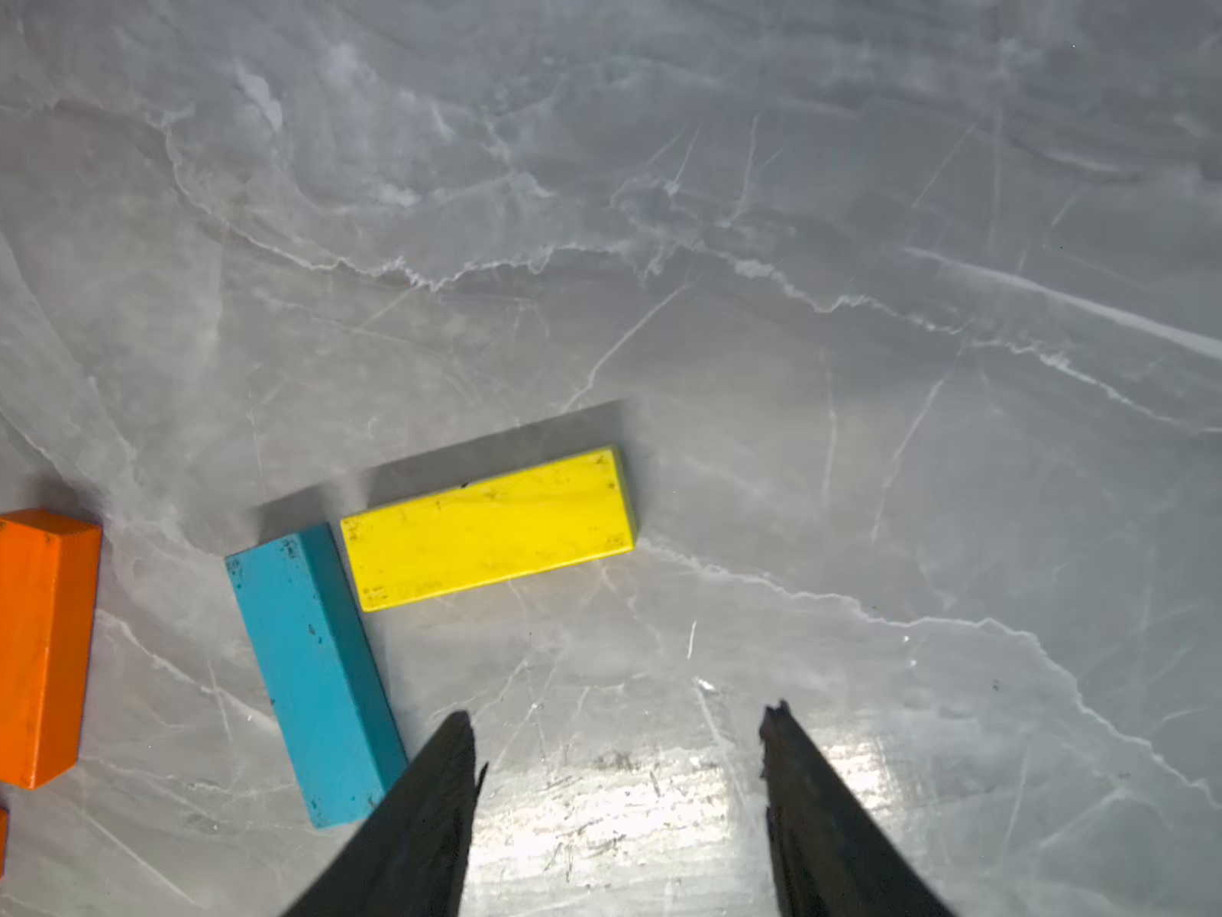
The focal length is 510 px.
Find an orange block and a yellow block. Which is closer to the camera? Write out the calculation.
Orange block: pixel (43, 549), depth ≈ 17.7 cm
Yellow block: pixel (537, 520), depth ≈ 15.5 cm
Comparison: 15.5 < 17.7
Answer: yellow block
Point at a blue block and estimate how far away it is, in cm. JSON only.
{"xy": [297, 606], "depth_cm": 16.6}
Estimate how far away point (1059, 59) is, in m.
0.143
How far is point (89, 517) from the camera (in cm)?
19.1
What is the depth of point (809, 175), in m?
0.153
